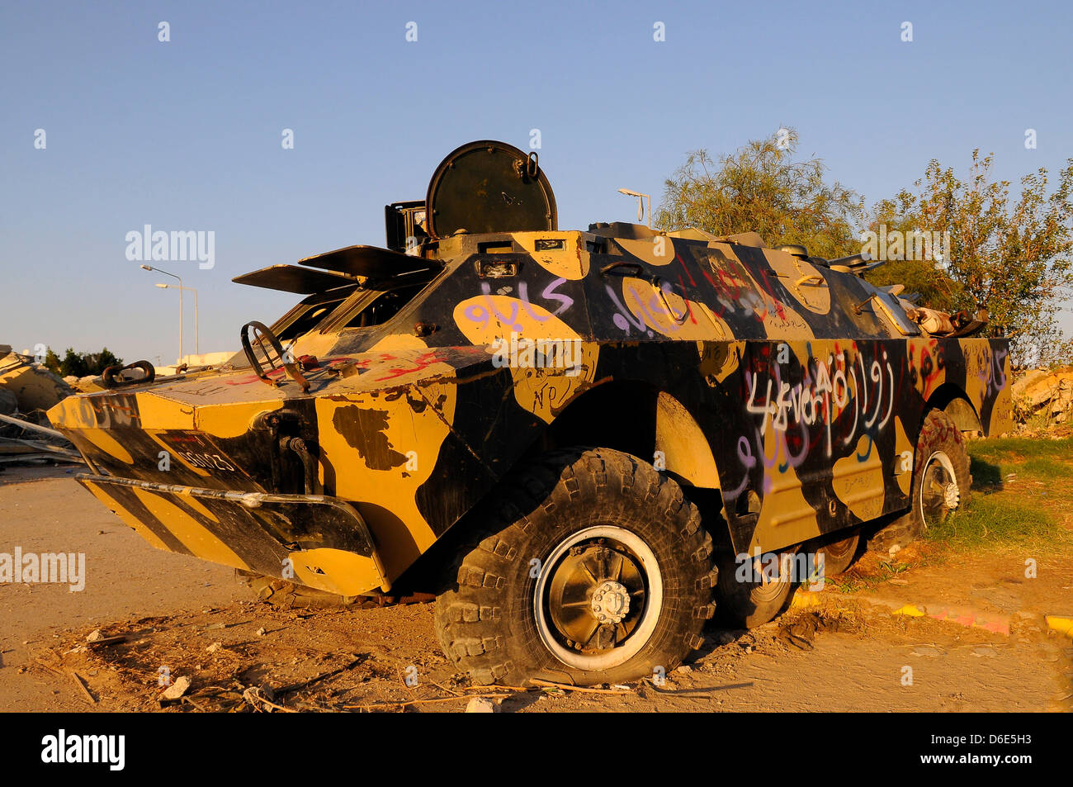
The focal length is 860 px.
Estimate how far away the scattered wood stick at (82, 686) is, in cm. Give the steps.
Edges: (73, 671), (95, 706)
Actual size ≈ 18.4 cm
Size in the image = sqrt((95 - 73)^2 + (706 - 671)^2) = 41 px
Depth = focal length * actual size / size in the image = 860 * 18.4 / 41 = 386.0 cm
